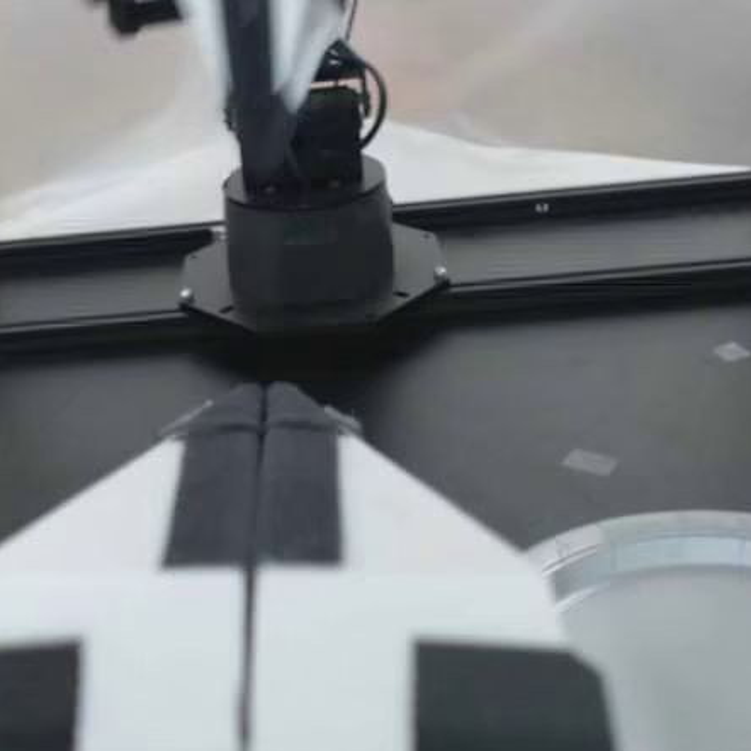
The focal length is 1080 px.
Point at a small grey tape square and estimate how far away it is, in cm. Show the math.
Pixel: (590, 463)
Opposite edges: (566, 456), (615, 468)
Size in pixels = √((615 − 566)² + (468 − 456)²) = 50 px
True size ≈ 2.9 cm
Depth = focal length × true size / size in pixels = 1080 × 2.9 / 50 = 62.6 cm
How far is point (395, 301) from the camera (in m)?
0.796
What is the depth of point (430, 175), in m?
1.103
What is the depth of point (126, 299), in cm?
92.3
